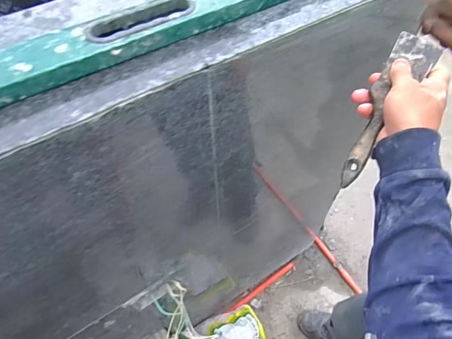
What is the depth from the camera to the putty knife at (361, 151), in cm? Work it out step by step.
Opposite edges: (427, 36), (340, 188)
True span parallel to the image plane ≈ 20.0 cm
Span in pixels = sqrt((427 - 340)^2 + (188 - 36)^2) = 175 px
Focal length ≈ 360 px
Distance = focal length * true span / span in pixels = 360 * 20.0 / 175 = 41.1 cm
